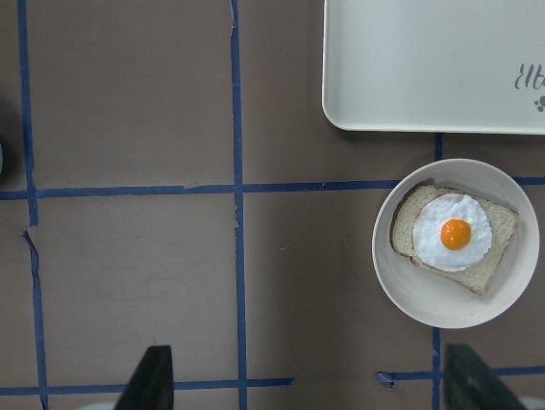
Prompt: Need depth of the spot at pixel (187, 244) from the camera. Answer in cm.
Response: 53.1 centimetres or so.

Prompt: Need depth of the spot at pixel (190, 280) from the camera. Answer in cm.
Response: 53.5 centimetres or so.

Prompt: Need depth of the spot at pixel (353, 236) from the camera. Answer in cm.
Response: 53.9 centimetres or so.

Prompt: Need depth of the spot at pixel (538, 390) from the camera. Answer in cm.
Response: 56.7 centimetres or so.

